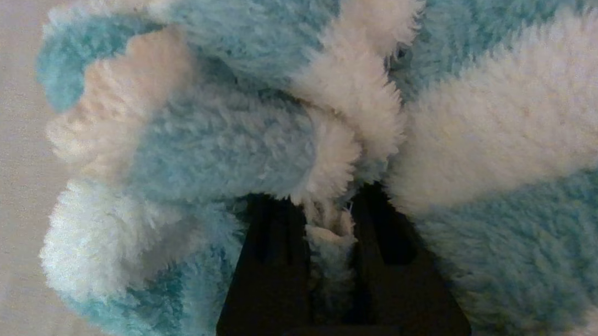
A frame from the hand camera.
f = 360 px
The point at (383, 304) is at a depth of 7.0 cm.
The point at (408, 299) sits 7.0 cm from the camera.
The point at (331, 141) sits 8.9 cm from the camera.
The camera is separated from the point at (386, 283) by 7.4 cm.
The picture puts the point at (344, 177) at a depth of 9.2 cm.
